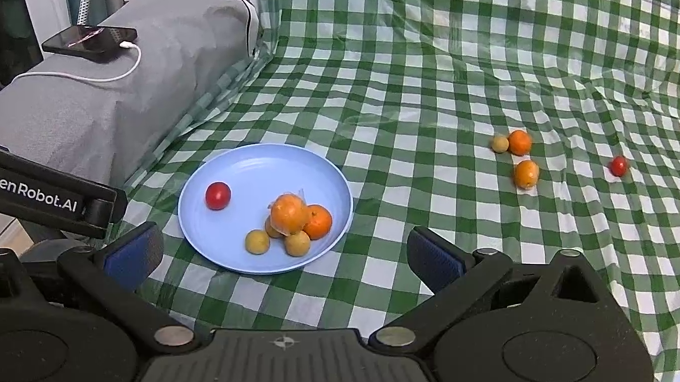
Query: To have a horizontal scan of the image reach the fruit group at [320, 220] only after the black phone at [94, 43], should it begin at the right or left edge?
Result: left
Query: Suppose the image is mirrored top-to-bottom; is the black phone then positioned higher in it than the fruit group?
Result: no
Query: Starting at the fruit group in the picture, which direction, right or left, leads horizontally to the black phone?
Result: left
